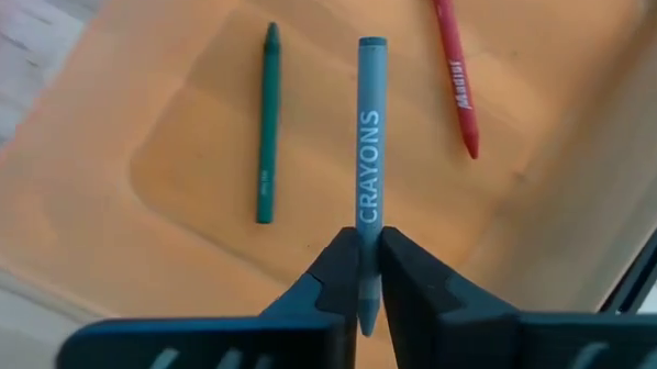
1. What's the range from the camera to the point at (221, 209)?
About 6.5 in
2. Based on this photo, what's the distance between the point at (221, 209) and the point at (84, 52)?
About 3.4 in
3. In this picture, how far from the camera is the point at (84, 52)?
About 5.9 in
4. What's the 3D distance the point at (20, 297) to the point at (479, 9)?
About 9.8 in
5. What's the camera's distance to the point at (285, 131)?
About 6.5 in
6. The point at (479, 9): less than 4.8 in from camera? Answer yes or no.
No
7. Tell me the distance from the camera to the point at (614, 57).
About 7.3 in
